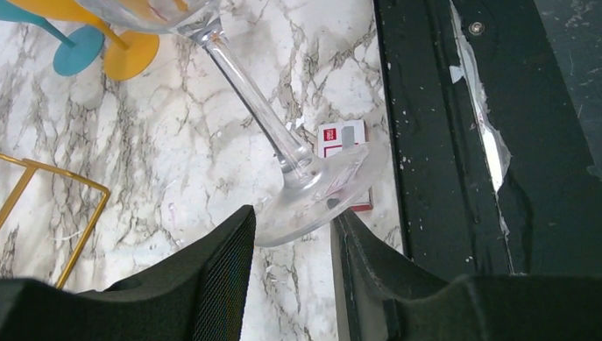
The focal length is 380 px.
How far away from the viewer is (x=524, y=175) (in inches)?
9.79

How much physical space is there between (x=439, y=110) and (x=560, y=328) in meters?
0.278

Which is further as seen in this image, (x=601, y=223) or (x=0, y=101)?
(x=0, y=101)

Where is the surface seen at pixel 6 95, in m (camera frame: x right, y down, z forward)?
(-0.372, -0.095, 0.483)

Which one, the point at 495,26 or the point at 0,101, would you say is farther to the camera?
the point at 0,101

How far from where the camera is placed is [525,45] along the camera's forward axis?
0.282 metres

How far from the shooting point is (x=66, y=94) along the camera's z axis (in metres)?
0.445

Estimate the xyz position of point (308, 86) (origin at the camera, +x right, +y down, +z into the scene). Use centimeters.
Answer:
(0.6, -7.5, 33.6)

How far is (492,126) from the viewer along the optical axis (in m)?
0.267

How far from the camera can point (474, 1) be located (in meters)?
0.310

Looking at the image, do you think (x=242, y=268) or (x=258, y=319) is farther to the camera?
(x=258, y=319)

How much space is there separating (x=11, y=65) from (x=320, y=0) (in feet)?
1.394

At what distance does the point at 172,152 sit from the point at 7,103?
279mm

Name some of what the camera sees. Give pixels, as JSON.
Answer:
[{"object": "wine glass", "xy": [322, 192]}]

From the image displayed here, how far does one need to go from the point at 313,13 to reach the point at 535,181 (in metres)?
0.247

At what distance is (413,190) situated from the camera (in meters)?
0.272

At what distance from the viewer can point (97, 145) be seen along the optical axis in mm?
394

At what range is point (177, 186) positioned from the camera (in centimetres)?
34.1
